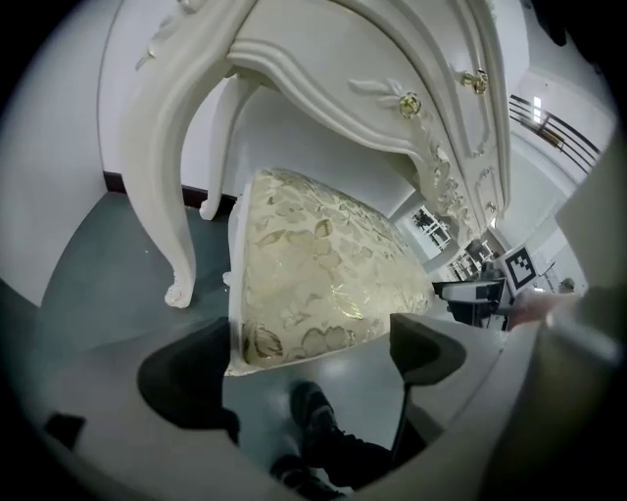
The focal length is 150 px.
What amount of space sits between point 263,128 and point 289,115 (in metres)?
0.098

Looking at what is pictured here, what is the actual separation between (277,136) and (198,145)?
0.285 metres

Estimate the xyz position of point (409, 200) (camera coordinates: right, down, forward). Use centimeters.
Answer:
(55.0, -27.0, 72.4)

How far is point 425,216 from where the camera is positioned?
17.463 ft

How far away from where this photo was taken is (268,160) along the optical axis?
0.503 metres

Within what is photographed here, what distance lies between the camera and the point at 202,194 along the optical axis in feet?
1.705

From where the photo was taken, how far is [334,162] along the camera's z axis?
0.553 m

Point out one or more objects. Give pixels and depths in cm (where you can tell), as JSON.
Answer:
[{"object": "stool", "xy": [314, 274]}, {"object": "curved table leg", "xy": [176, 215], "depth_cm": 16.2}]

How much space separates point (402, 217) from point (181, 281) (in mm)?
1005

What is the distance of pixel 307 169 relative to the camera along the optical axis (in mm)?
561

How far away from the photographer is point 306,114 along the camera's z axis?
0.392m

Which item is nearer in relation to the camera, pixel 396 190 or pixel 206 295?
pixel 206 295

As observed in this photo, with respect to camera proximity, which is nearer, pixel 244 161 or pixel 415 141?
pixel 415 141

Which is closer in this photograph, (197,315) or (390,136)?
(390,136)

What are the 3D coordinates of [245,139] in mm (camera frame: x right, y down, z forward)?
(-231, -377, 419)

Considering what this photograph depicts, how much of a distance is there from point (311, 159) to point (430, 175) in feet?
1.498

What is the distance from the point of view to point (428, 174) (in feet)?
0.606

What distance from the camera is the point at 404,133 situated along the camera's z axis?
0.390ft
